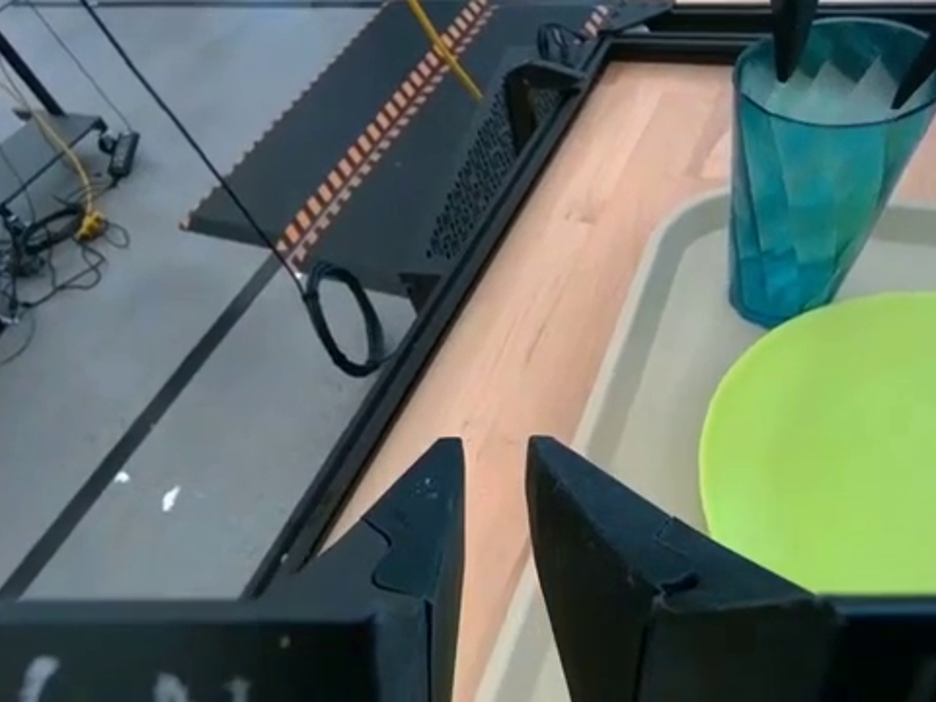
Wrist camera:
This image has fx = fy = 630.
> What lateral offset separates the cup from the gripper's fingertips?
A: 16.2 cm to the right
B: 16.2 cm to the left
A
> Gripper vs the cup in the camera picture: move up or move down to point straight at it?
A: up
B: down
A
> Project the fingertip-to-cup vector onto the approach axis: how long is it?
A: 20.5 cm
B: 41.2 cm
A
